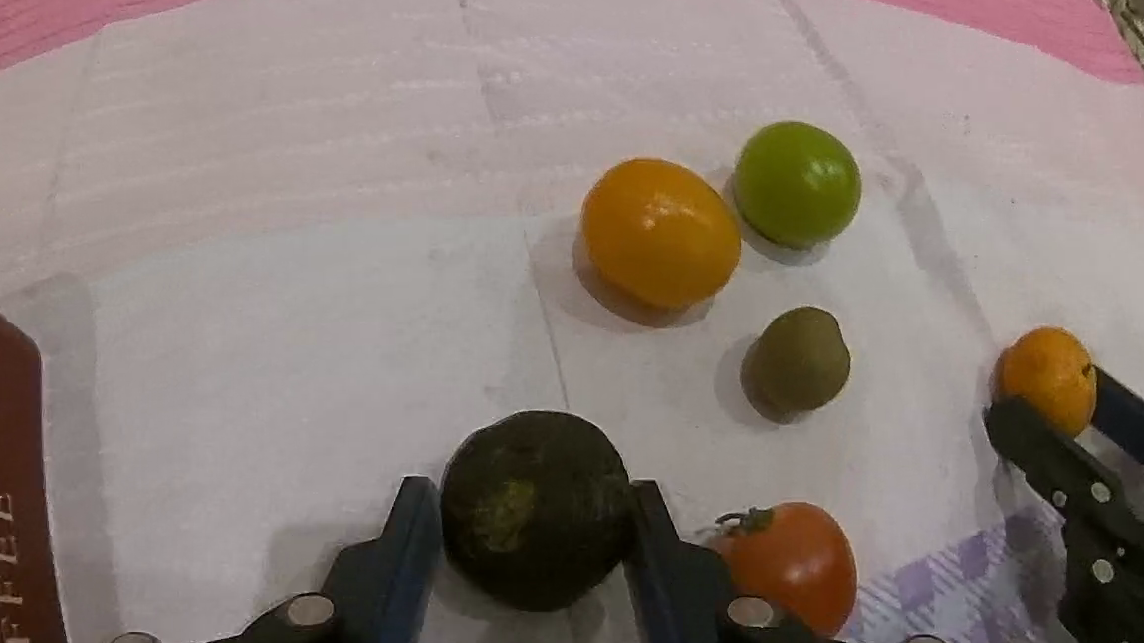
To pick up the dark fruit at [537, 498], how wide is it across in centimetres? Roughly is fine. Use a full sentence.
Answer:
Edge to edge, the dark fruit at [537, 498] spans 4 cm.
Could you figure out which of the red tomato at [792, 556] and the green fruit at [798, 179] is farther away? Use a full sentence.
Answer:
Given the red tomato at [792, 556] and the green fruit at [798, 179], the farther one from the lens is the green fruit.
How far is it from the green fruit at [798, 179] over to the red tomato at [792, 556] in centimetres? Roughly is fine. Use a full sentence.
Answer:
The green fruit at [798, 179] and the red tomato at [792, 556] are 9 cm apart.
